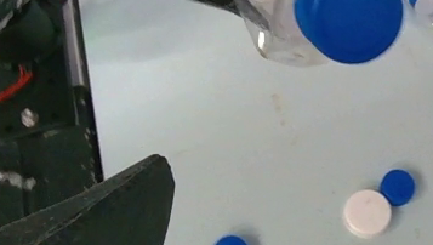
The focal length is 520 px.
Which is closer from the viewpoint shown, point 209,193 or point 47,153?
point 209,193

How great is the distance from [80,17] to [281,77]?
220 mm

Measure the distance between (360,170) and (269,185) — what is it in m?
0.08

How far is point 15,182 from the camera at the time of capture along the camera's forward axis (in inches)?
19.40

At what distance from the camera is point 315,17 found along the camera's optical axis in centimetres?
14.9

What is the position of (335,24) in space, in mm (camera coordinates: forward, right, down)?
(148, 35, -28)

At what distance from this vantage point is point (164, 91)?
51.9 centimetres

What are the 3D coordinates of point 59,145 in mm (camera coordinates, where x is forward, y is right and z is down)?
(504, -135, 20)

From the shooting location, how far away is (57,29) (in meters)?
0.55

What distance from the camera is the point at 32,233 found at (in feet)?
0.33

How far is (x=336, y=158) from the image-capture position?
0.46 m

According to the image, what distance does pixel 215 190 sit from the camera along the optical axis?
1.531 ft

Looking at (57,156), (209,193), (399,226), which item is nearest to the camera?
(399,226)

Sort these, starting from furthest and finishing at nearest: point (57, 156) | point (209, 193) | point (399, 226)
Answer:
1. point (57, 156)
2. point (209, 193)
3. point (399, 226)

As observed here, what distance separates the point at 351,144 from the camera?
465mm

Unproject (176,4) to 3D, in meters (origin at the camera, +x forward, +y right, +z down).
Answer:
(0.564, -0.039, -0.124)

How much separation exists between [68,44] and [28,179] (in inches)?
5.63

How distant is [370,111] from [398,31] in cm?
34.3

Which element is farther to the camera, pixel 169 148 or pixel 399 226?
pixel 169 148

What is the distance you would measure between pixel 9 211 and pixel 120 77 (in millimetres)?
151

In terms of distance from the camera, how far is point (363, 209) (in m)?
0.43

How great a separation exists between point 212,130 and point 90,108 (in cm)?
11.9
